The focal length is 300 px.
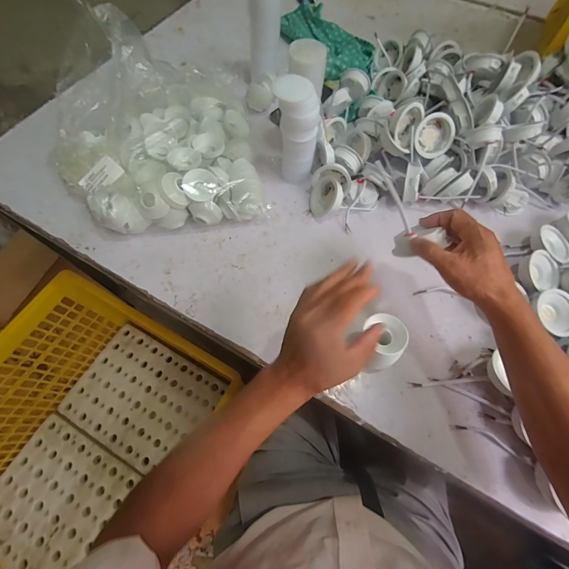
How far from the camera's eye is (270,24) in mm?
593

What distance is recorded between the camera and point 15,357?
0.86 m

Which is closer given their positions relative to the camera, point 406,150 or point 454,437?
point 454,437

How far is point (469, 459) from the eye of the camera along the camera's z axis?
39.9 cm

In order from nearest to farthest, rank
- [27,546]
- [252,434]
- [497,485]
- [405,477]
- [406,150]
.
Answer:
[252,434] < [497,485] < [405,477] < [406,150] < [27,546]

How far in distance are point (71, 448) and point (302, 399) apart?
3.653ft

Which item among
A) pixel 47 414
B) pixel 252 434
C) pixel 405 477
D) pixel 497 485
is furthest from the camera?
pixel 47 414

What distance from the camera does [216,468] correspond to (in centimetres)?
28.3

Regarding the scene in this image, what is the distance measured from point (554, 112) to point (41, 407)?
163.7cm

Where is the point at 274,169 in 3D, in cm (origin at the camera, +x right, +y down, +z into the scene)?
(-2.1, -23.7, 60.0)

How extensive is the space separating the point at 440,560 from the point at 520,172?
628mm

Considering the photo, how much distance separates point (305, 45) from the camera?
17.41 inches

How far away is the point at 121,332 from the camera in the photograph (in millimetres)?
1172

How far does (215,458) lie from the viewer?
0.28 meters

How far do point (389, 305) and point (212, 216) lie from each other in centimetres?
33.6

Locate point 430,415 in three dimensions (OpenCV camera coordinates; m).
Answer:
(0.206, 0.184, 0.422)

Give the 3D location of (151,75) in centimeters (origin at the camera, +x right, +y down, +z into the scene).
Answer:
(-20.6, -32.5, 45.5)

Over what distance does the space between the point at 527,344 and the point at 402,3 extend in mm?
1049

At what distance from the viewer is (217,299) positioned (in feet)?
1.62

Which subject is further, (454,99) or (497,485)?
(454,99)

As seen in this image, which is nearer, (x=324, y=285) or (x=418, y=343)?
(x=324, y=285)

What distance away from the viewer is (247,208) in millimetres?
513

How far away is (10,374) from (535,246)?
1.32 metres
